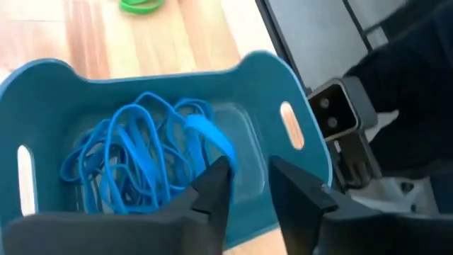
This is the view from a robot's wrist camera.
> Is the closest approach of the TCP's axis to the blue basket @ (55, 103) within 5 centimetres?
No
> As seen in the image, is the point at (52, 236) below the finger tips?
Yes.
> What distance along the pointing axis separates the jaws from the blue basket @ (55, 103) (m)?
Still 0.018 metres.
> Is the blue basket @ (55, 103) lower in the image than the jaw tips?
No.
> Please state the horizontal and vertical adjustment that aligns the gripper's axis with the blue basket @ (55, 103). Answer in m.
Go 0.100 metres to the left and 0.028 metres up.
